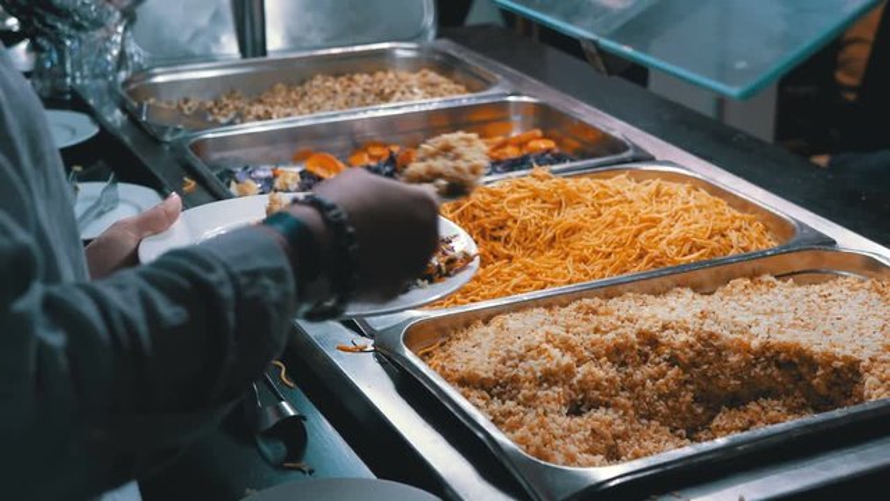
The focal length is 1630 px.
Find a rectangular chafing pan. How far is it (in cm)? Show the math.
Position in the image: (413, 134)
Edge pixels: (184, 142), (647, 155)
Size in the image = sqrt((647 - 184)^2 + (155 - 142)^2) = 463 px
Real size ≈ 53.3 cm
Depth = focal length * real size / size in the image = 1630 * 53.3 / 463 = 187.6 cm
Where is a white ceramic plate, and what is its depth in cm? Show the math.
Position in the image: (256, 212)
Edge pixels: (145, 240), (467, 279)
Size in the image = sqrt((467 - 145)^2 + (279 - 240)^2) = 324 px
Real size ≈ 27.2 cm
Depth = focal length * real size / size in the image = 1630 * 27.2 / 324 = 136.8 cm
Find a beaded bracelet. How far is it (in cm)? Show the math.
Position in the image: (338, 260)
Edge pixels: (333, 202), (337, 316)
Size in the image = sqrt((337 - 333)^2 + (316 - 202)^2) = 114 px
Real size ≈ 7.0 cm
Depth = focal length * real size / size in the image = 1630 * 7.0 / 114 = 100.1 cm
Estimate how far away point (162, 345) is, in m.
0.937
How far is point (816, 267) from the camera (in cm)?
146.5
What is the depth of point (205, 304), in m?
0.950
